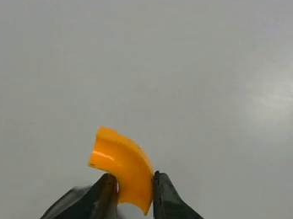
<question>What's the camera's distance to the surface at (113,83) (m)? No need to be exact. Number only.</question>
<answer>0.38</answer>
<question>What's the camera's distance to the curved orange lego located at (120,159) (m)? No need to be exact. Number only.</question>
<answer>0.14</answer>
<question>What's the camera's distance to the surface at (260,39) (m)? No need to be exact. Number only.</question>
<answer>0.35</answer>
